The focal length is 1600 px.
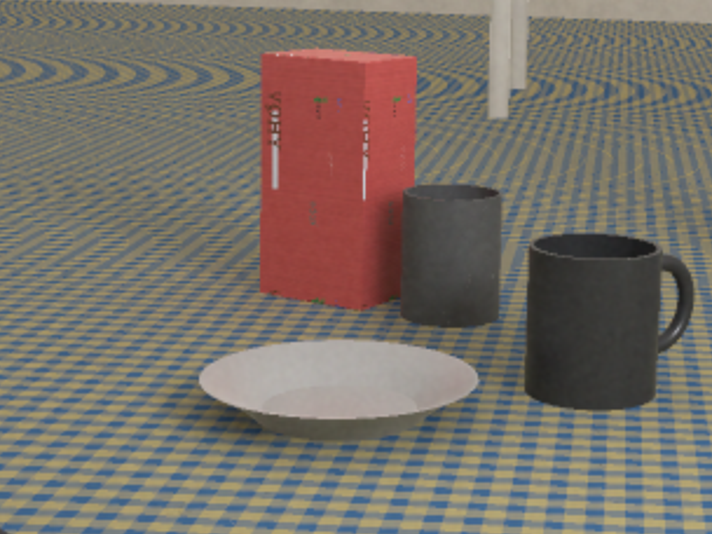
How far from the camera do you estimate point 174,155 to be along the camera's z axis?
1.755m

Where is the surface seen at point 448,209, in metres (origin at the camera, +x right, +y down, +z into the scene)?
(0.059, -0.037, 1.028)

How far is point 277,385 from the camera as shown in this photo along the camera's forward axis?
2.933 feet

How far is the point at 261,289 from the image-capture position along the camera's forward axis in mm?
1132

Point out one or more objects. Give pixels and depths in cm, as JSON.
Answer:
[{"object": "plate", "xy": [338, 387], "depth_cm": 90.0}]

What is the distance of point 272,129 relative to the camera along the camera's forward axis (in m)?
1.102

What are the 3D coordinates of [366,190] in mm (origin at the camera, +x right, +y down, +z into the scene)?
(7, -51, 1071)

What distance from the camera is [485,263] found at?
3.422 ft

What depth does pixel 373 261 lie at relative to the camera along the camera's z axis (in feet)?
3.575

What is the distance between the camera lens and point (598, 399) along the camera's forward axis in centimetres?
87.0

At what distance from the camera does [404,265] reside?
41.73 inches
